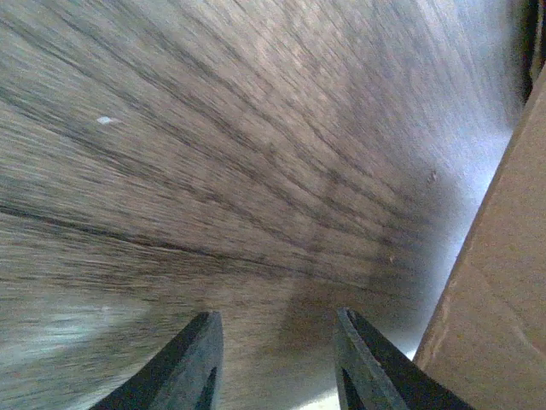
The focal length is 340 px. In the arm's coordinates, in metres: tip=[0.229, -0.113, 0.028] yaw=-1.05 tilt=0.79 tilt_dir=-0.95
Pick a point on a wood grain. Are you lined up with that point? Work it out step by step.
Wood grain: at (293, 166)
Going straight down, the gripper lands at: (228, 295)
Error right in the image ≈ 0.030 m
Error up in the image ≈ 0.038 m
Image right, in the arm's axes = (cos(yaw), sin(yaw)) = (cos(-1.05), sin(-1.05)) = (0.498, -0.867)
Image up, in the arm's axes = (-sin(yaw), cos(yaw)) = (0.867, 0.498)
Move = error right * image right + error up * image up = 0.030 * (0.498, -0.867) + 0.038 * (0.867, 0.498) = (0.048, -0.007) m
Goal = tip + move = (0.229, -0.113) + (0.048, -0.007) = (0.277, -0.120) m
Distance to move = sqrt(0.048^2 + (-0.007)^2) = 0.049 m
Lined up (within 0.02 m)? 0.049 >= 0.02, so no
